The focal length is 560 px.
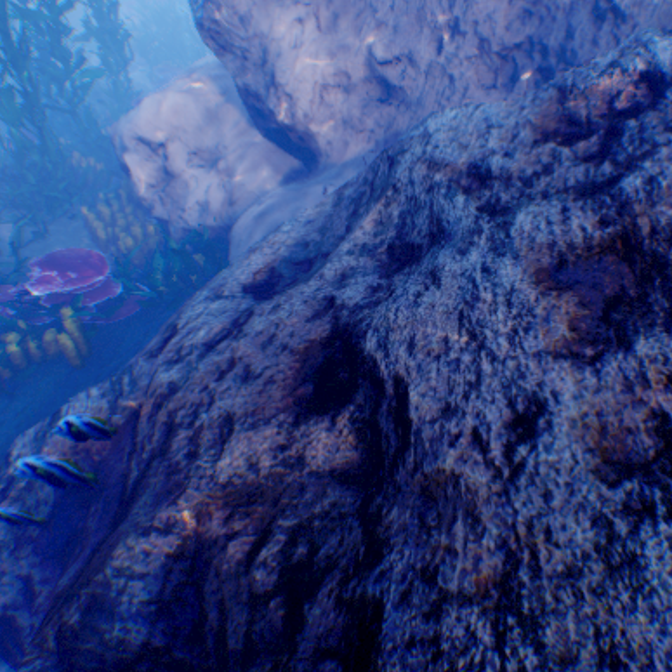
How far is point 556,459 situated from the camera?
2437 mm

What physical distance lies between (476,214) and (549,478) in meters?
1.91

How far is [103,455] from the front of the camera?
5.52 metres

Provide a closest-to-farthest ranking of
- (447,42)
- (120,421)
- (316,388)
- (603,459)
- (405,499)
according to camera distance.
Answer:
(603,459)
(405,499)
(316,388)
(120,421)
(447,42)

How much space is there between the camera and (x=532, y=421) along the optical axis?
8.52 ft

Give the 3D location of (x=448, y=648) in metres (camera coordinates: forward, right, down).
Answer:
(2.14, 0.44, 1.16)

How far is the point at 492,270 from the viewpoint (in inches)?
128

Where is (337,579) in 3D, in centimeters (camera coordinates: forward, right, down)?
(277, 3, 114)

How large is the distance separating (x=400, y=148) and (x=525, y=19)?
10.4 feet

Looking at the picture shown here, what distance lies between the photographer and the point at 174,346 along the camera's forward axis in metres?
5.32

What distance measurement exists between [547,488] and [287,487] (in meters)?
1.65

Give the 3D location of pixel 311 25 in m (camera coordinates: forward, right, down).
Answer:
(7.79, -0.33, -4.50)

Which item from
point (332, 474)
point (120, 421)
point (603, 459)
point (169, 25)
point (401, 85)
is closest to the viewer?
point (603, 459)

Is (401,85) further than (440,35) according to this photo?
Yes

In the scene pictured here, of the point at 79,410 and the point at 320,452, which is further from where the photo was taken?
the point at 79,410

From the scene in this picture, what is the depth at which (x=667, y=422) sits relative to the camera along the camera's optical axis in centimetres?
225

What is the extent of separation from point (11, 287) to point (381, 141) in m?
5.72

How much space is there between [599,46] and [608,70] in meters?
2.42

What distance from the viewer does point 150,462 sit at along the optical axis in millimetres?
4504

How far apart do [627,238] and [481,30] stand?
528 centimetres

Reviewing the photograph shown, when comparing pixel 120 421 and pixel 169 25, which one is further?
pixel 169 25

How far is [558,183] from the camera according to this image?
11.2ft

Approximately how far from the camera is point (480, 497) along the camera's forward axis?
2540mm
